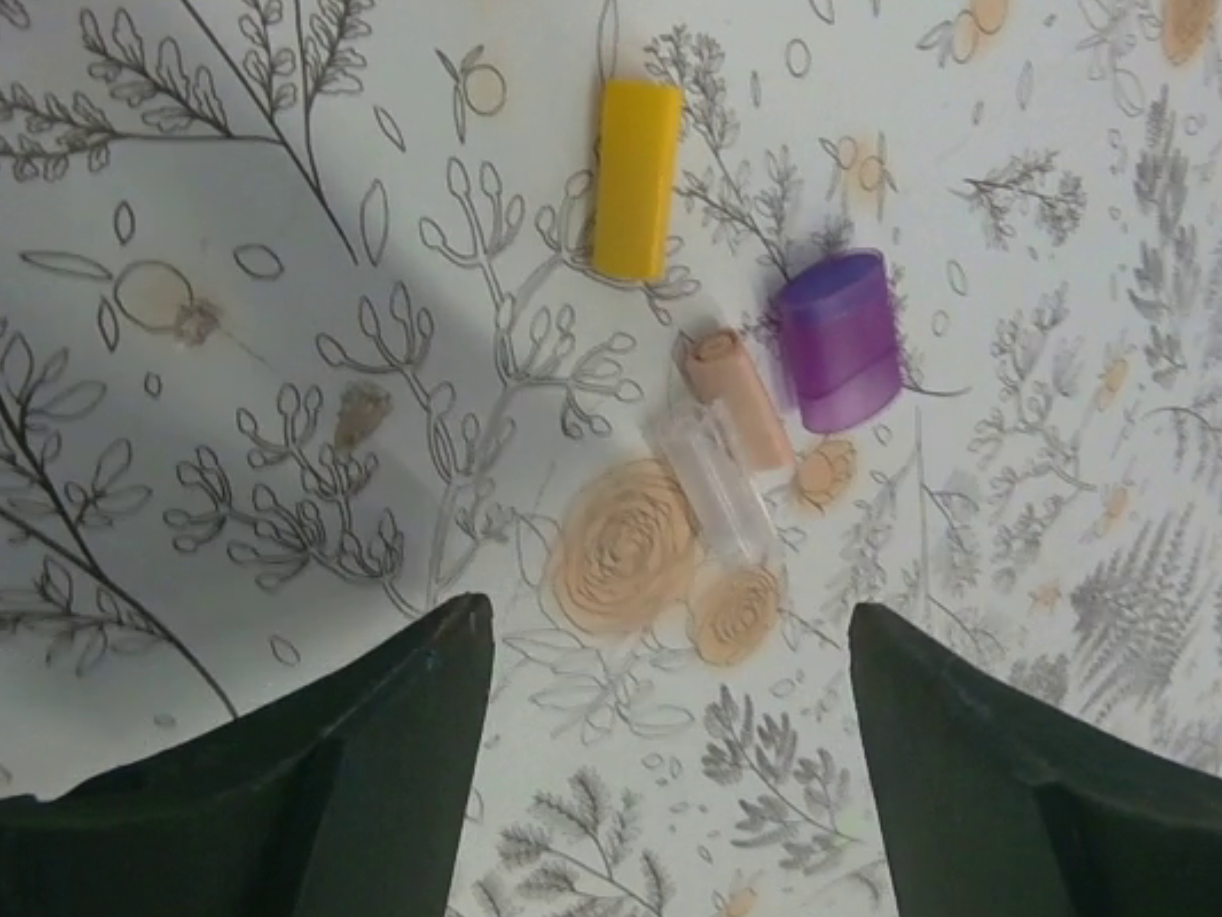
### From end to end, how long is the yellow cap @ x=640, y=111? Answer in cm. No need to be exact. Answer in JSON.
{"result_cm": 3}

